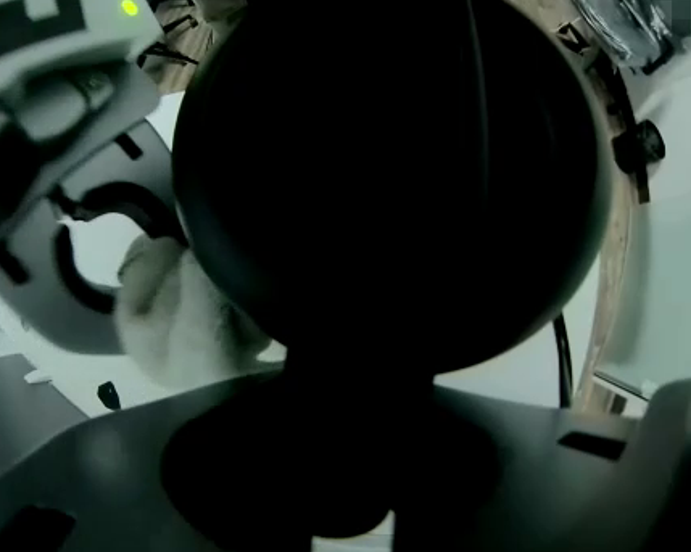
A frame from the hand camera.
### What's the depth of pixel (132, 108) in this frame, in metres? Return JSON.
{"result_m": 0.066}

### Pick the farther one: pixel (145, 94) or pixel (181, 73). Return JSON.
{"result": "pixel (181, 73)"}

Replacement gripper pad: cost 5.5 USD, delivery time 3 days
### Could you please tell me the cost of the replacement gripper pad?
5.5 USD

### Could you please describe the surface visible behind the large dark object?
It is a pale, whitish surface with a wood-toned area along its edge.

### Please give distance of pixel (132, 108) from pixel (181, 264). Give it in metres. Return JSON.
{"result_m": 0.074}

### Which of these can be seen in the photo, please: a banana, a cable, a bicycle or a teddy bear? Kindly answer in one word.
Cable

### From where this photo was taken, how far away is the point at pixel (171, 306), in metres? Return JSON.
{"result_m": 0.074}

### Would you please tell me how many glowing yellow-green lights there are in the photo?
There is one glowing yellow-green light.

